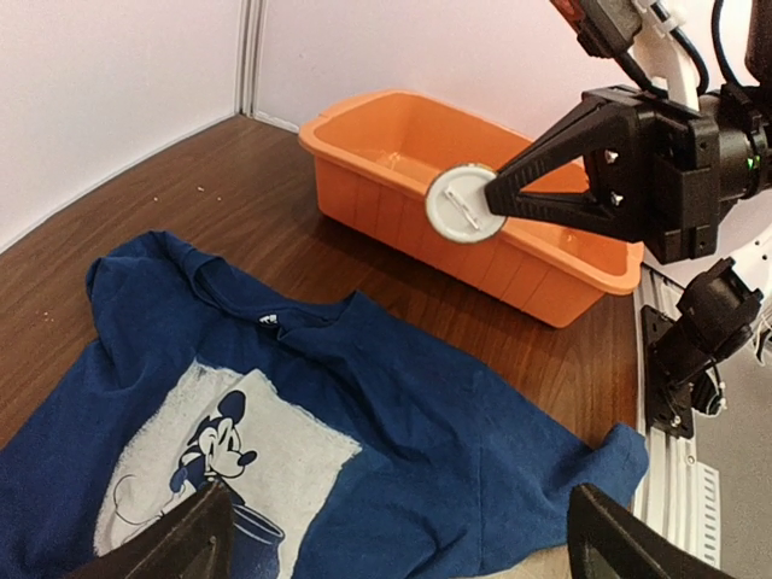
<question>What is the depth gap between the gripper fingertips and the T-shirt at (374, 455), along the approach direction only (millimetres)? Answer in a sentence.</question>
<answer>In the pointing direction, the distance still to close between the jaws and the T-shirt at (374, 455) is 144 millimetres.</answer>
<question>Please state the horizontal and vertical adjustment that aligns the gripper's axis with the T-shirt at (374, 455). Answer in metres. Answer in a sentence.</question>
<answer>Aligning the claw with the T-shirt at (374, 455) in the gripper's own frame takes 0.019 metres left and 0.129 metres down.</answer>
